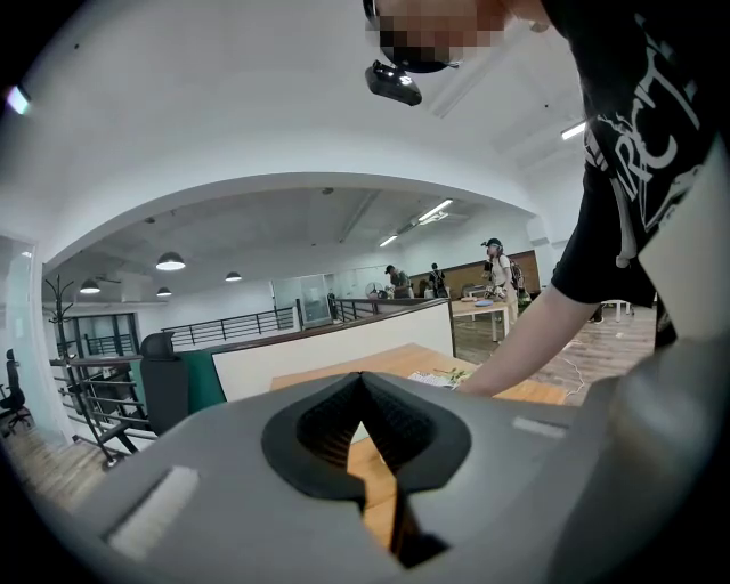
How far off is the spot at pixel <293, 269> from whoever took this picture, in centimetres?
Estimated at 499.3 cm.
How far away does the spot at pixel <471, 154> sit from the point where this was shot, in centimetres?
The camera is 188.5 cm from the spot at pixel <471, 154>.
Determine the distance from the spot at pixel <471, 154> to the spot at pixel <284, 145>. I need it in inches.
Close to 98.6 in.
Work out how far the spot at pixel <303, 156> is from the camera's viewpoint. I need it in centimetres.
Depth: 109.5 cm.
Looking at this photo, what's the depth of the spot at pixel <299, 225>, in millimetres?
Depth: 4367 mm.
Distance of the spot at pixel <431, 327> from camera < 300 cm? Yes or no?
yes
